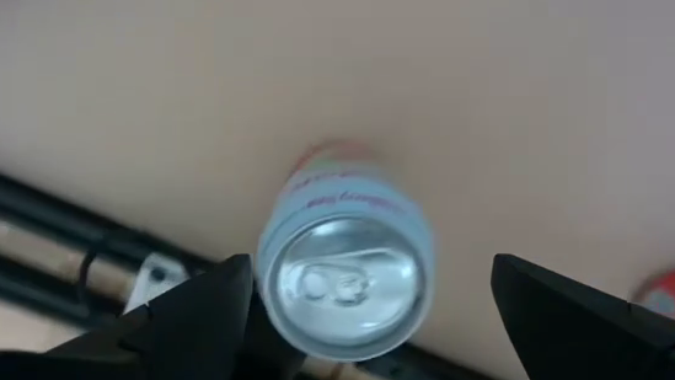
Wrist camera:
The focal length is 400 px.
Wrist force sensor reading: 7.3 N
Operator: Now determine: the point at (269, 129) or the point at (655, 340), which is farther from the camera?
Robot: The point at (269, 129).
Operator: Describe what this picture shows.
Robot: A light blue drink can with a silver top is seen from above, between the dark jaws of a gripper.
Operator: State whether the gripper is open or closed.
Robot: The gripper is open.
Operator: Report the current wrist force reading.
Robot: The wrist force sensor reads 7.3 N.
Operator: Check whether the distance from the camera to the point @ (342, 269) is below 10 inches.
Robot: Yes.
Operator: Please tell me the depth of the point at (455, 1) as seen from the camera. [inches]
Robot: Around 9.0 inches.
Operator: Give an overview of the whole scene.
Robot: A pale blue can with a silver pull-tab lid stands on or near a plain beige surface, viewed from above. Black bars run diagonally across the lower left, and a red and white object is partly visible at the right edge. Two dark gripper jaws reach in from the bottom of the view.
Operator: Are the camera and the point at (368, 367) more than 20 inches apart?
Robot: No.
